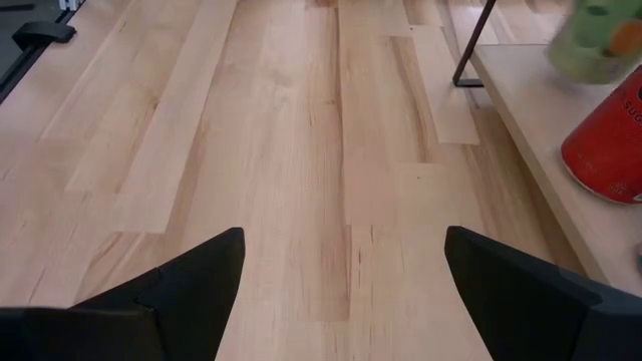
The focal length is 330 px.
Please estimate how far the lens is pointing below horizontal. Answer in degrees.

56 deg

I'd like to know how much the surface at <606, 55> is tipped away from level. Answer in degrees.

90 deg

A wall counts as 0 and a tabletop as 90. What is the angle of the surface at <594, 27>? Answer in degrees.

4 deg

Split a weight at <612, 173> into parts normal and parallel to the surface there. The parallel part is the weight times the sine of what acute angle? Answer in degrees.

86 deg

